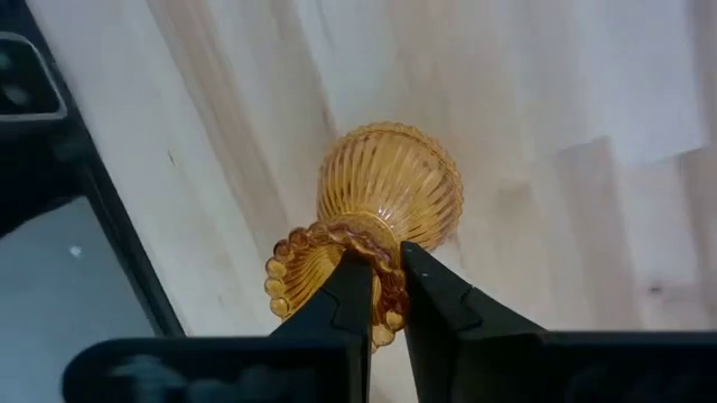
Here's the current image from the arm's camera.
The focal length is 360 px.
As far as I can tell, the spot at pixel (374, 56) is 7 inches from the camera.
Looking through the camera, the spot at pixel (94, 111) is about 8 inches away.
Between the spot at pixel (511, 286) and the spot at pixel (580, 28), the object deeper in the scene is the spot at pixel (511, 286).
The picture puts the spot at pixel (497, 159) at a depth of 8 inches.
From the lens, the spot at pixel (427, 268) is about 3 inches away.
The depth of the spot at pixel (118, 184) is 9 inches.
